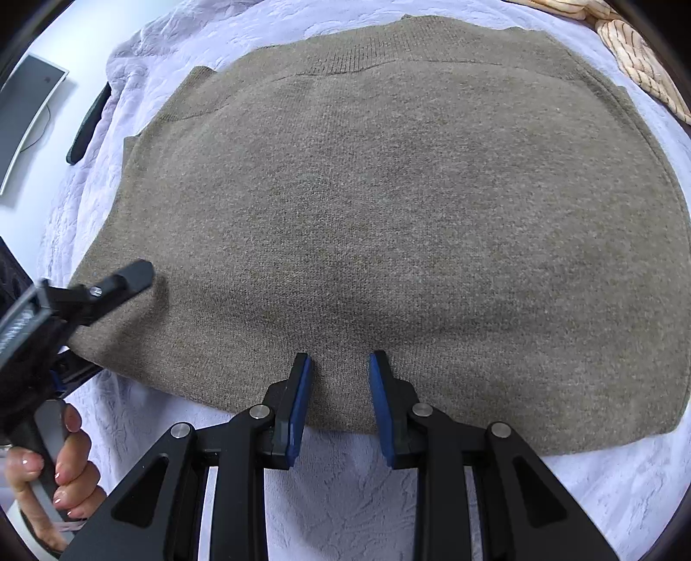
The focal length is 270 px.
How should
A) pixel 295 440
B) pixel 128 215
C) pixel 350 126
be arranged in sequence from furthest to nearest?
1. pixel 128 215
2. pixel 350 126
3. pixel 295 440

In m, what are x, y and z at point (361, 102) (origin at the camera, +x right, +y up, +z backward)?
(0.012, 0.110, -0.124)

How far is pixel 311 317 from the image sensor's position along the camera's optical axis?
0.373 ft

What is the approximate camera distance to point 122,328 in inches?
5.95

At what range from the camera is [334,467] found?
0.10 metres

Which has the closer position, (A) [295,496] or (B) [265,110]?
(A) [295,496]

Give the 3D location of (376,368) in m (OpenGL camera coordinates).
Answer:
(0.013, -0.027, -0.094)

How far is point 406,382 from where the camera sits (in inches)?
3.45

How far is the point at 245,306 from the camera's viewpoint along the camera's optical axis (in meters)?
0.12

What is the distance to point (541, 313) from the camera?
0.09 m

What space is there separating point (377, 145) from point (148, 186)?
19.5 cm

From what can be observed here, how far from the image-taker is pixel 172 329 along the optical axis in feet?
0.45

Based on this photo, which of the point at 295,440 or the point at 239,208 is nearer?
the point at 295,440

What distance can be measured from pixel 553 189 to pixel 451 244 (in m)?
0.06

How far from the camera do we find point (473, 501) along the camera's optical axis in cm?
8.1

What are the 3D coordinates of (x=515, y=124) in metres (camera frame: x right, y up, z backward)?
(0.094, 0.091, -0.097)

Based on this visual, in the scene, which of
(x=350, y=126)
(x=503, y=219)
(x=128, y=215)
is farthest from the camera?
(x=128, y=215)

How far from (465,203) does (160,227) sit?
19.5 centimetres

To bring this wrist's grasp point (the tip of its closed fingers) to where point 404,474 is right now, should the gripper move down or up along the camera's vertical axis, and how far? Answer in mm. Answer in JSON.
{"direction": "down", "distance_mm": 41}

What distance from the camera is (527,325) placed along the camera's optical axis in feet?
0.29

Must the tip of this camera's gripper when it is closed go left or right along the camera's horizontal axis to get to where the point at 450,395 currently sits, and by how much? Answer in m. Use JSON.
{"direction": "right", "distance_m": 0.043}

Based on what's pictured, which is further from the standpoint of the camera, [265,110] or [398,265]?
[265,110]

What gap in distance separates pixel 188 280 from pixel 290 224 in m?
0.07

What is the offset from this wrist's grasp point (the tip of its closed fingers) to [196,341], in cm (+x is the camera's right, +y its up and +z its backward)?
(-8.0, 1.1, -0.1)

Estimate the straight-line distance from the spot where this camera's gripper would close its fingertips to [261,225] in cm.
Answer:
8.3

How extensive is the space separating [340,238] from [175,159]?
169 millimetres

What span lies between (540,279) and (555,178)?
0.05 metres
